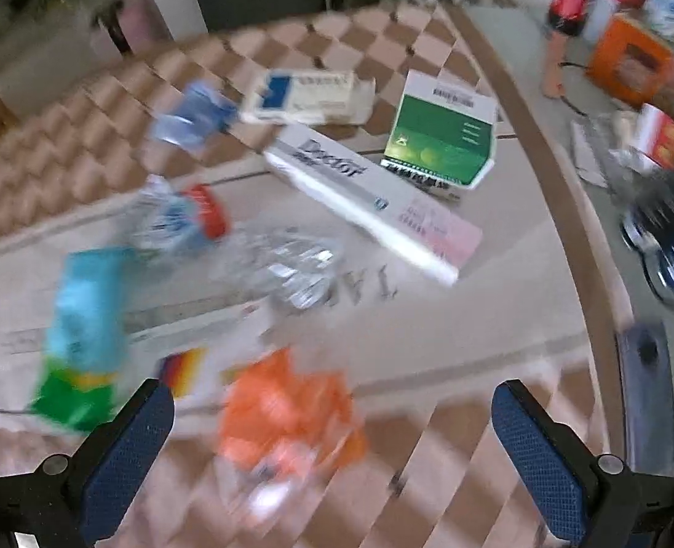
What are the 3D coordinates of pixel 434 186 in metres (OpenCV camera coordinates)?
(0.092, -0.082, 0.343)

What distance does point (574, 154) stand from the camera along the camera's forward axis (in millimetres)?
371

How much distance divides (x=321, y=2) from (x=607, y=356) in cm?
110.5

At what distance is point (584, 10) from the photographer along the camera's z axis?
15.08 inches

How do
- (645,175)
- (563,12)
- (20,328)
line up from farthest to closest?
(563,12)
(20,328)
(645,175)

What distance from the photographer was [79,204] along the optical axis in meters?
0.40

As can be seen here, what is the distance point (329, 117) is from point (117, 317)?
0.993 ft

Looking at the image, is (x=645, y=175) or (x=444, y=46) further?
(x=444, y=46)

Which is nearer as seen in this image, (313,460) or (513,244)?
(313,460)

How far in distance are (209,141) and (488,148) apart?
0.31 metres

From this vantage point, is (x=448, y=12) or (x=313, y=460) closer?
(x=313, y=460)

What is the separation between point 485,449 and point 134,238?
0.41 m

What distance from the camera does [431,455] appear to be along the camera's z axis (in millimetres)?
283

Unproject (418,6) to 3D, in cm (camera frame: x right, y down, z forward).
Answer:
(12.7, -41.4, 47.3)

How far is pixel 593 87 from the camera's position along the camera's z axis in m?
0.41

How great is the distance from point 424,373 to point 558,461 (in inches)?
9.39

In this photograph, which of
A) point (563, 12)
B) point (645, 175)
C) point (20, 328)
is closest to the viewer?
point (645, 175)

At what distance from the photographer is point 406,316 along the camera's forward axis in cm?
32.5

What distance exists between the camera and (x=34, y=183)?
431 millimetres

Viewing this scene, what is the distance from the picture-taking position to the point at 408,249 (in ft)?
1.05

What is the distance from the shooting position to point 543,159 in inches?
14.42

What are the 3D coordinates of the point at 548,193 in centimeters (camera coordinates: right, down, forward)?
(22.4, -8.5, 35.2)
